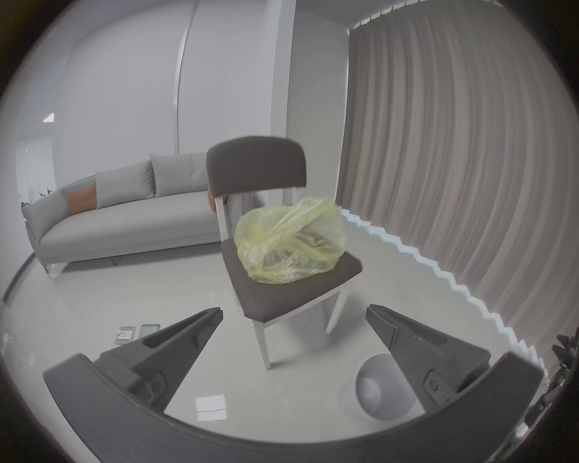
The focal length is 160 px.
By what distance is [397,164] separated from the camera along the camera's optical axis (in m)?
1.327

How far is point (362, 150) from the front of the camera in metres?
1.655

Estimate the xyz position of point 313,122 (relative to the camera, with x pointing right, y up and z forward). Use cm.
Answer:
(28.2, 135.4, 165.5)

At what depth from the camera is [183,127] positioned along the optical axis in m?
1.210

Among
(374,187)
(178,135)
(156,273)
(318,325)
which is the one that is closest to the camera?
(318,325)

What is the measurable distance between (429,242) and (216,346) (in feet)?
5.659

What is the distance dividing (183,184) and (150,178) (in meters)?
0.357

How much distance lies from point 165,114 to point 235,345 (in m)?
2.041

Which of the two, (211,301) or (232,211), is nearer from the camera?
(211,301)

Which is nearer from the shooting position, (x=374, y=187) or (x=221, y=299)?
(x=221, y=299)

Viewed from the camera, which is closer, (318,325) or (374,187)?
(318,325)

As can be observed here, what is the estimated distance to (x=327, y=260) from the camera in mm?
409

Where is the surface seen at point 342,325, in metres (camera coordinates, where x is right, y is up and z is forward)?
(0.264, -0.471, 0.695)

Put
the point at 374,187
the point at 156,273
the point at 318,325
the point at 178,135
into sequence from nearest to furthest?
the point at 318,325 < the point at 156,273 < the point at 178,135 < the point at 374,187

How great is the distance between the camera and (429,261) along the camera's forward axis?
3.717ft

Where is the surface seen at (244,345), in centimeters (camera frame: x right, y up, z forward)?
(-20.6, -50.4, 59.0)

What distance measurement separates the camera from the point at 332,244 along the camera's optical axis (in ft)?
1.491

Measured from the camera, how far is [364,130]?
60.90 inches

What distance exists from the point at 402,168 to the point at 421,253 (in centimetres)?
83.6

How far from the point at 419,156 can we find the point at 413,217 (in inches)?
23.05

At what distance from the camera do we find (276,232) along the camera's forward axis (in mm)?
395

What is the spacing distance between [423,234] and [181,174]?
2.281 metres

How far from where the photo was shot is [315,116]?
1.630 metres
